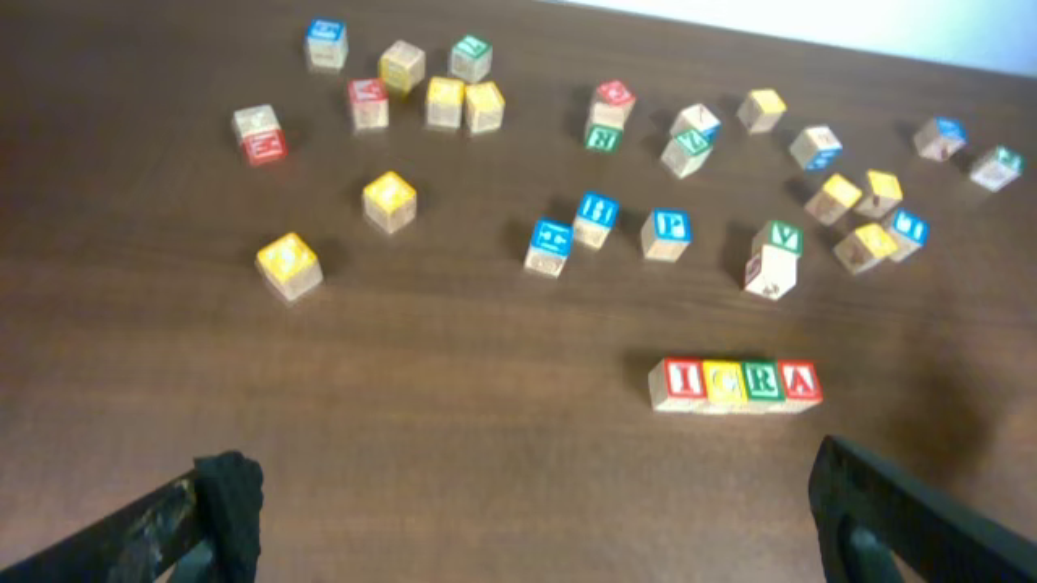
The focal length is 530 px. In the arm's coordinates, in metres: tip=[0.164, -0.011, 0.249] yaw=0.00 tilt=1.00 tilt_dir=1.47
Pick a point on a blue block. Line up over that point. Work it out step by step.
Blue block: pixel (600, 209)
Where the gripper would land: (446, 565)
Error right in the picture ≈ 0.104 m
Error up in the picture ≈ 0.265 m
Picture right, in the arm's axes = (cos(yaw), sin(yaw)) = (cos(0.00), sin(0.00)) = (1.000, 0.000)
Picture up, in the arm's axes = (-sin(yaw), cos(yaw)) = (0.000, 1.000)
Move = error right · picture right + error up · picture up = 0.104 · (1.000, 0.000) + 0.265 · (0.000, 1.000) = (0.104, 0.265) m
Goal = tip + move = (0.164, -0.011) + (0.104, 0.265) = (0.268, 0.254) m
Distance to move = √(0.104² + 0.265²) = 0.285 m
Lined up before moving (within 0.02 m)? 0.285 ≥ 0.02, so no
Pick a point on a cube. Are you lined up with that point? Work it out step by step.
Cube: pixel (391, 196)
Where the gripper would land: (446, 565)
Error right in the picture ≈ -0.065 m
Error up in the picture ≈ 0.254 m
Picture right, in the arm's axes = (cos(yaw), sin(yaw)) = (cos(0.00), sin(0.00)) = (1.000, 0.000)
Picture up, in the arm's axes = (-sin(yaw), cos(yaw)) = (0.000, 1.000)
Move = error right · picture right + error up · picture up = -0.065 · (1.000, 0.000) + 0.254 · (0.000, 1.000) = (-0.065, 0.254) m
Goal = tip + move = (0.164, -0.011) + (-0.065, 0.254) = (0.099, 0.243) m
Distance to move = √((-0.065)² + 0.254²) = 0.262 m
Lined up (within 0.02 m)? 0.262 ≥ 0.02, so no
